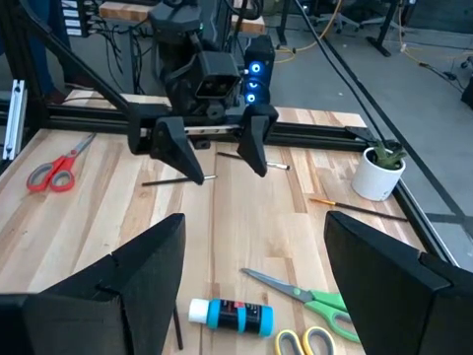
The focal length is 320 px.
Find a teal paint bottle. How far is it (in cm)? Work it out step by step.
Location: (243, 317)
Opposite edges: (190, 309), (272, 322)
Size in the image = √((272 - 190)² + (322 - 309)²) = 83 px
Physical size ≈ 9.8 cm
Depth = focal length × physical size / size in the image = 320 × 9.8 / 83 = 37.8 cm
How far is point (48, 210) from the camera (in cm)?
50.4
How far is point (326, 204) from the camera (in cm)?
57.9
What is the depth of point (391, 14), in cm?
419.0
